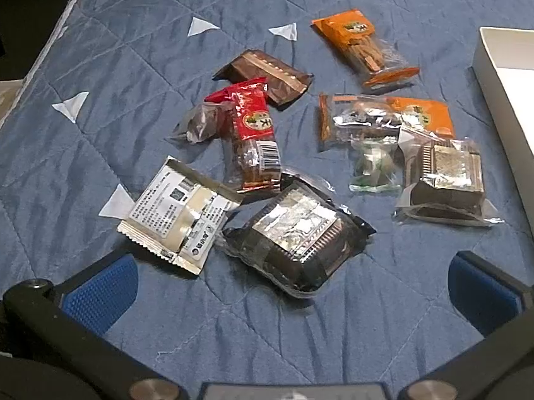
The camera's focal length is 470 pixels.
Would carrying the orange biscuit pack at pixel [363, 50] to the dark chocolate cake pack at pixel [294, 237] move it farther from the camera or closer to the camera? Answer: closer
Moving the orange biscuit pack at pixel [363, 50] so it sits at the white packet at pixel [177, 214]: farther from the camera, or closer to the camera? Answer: closer
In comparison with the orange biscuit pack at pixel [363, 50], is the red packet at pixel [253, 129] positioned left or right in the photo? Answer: left
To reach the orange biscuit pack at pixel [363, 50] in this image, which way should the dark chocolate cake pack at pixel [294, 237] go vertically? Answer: up
